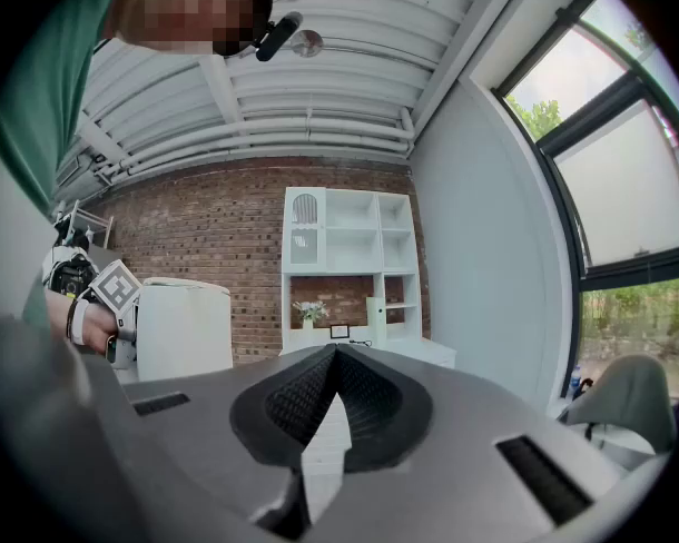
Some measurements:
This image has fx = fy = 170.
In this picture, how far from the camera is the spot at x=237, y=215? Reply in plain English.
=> 1.4 metres from the camera.
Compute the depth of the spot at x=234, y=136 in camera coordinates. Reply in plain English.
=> It's 1.3 metres away.
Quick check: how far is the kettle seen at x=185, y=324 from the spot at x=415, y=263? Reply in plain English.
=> Estimated: 1.4 metres.
